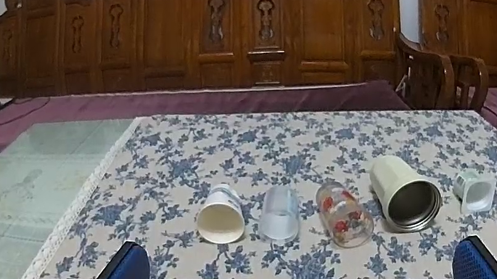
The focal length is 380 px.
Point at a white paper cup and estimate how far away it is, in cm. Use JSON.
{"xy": [218, 218], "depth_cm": 53.5}
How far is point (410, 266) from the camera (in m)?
0.498
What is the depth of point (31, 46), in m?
1.546
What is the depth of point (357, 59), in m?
1.652
